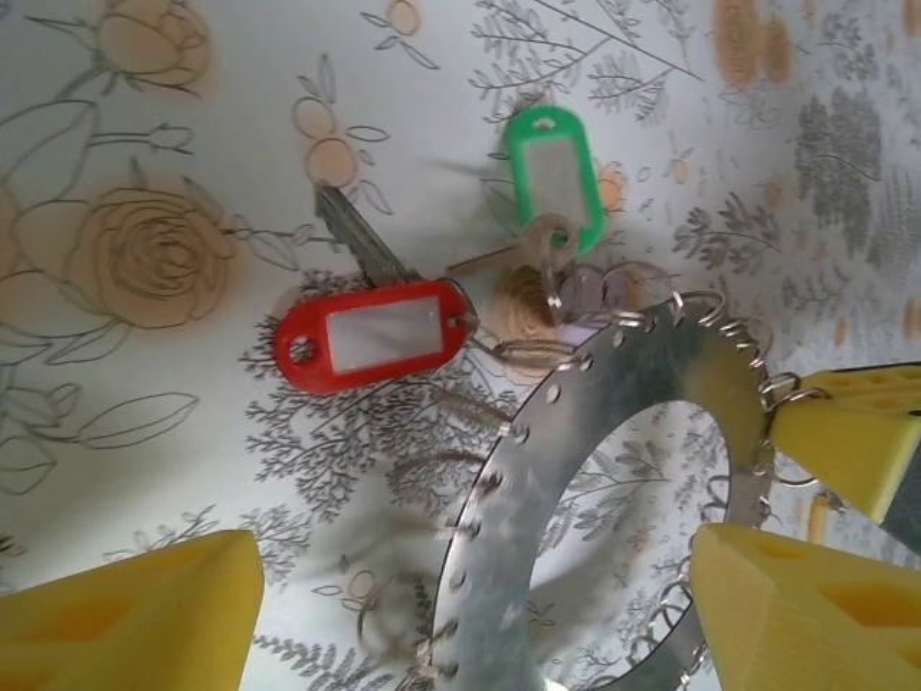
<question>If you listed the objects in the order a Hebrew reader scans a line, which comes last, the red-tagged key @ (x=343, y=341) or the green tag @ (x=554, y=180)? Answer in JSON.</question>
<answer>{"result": "the red-tagged key"}</answer>
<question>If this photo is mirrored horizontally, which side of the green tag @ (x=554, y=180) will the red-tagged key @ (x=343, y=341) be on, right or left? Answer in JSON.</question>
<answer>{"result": "right"}</answer>
